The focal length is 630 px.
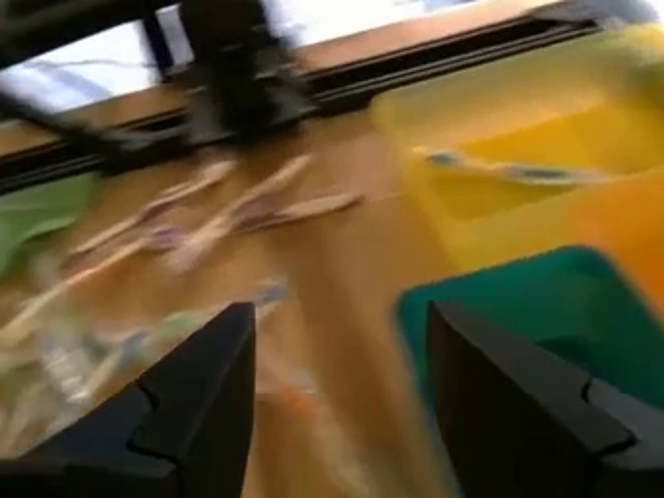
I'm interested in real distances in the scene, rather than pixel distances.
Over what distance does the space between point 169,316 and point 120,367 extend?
5.0 centimetres

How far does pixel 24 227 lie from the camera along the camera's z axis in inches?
22.51

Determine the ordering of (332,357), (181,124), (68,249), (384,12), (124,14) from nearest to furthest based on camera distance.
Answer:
(332,357), (68,249), (181,124), (124,14), (384,12)

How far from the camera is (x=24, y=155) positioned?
670 mm

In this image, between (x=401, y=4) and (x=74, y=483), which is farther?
(x=401, y=4)

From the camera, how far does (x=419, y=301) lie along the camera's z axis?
0.363m

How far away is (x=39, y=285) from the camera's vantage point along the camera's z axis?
20.17 inches

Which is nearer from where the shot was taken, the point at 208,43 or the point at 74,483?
the point at 74,483

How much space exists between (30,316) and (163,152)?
23.1cm

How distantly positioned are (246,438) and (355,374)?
0.316m

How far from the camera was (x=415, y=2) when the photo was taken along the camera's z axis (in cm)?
285.3

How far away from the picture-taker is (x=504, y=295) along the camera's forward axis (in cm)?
37.6

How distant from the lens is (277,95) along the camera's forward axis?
0.634 m

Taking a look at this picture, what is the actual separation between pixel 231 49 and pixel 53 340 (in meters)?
0.309

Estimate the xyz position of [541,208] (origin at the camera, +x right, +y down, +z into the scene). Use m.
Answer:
(0.130, -0.026, 0.401)

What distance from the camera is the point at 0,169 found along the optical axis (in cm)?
65.7

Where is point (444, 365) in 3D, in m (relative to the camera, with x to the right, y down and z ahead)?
(0.017, 0.017, 0.097)

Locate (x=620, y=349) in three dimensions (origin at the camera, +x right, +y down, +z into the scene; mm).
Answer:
(160, 56, 363)

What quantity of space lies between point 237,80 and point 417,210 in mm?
234

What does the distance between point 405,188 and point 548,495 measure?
465 millimetres

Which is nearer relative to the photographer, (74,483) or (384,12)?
(74,483)

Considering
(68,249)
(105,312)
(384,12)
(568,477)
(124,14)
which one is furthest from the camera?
(384,12)

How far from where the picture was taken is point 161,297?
1.578 feet
